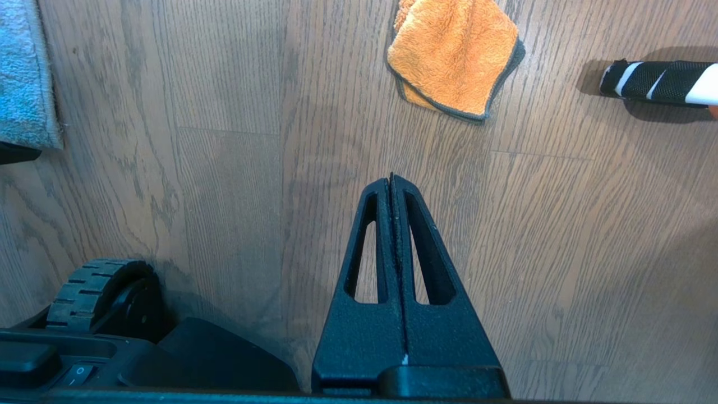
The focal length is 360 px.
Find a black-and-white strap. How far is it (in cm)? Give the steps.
Pixel: (679, 82)
Endpoints: (658, 101), (660, 61)
Size in the image = √((660 − 658)² + (101 − 61)²) = 40 px
True size ≈ 3.5 cm
Depth = focal length × true size / size in the image = 360 × 3.5 / 40 = 31.5 cm
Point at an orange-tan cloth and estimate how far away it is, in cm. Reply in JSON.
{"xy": [457, 48], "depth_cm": 35.8}
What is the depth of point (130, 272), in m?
0.461
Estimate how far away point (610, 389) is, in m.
0.558
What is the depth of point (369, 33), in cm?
39.2
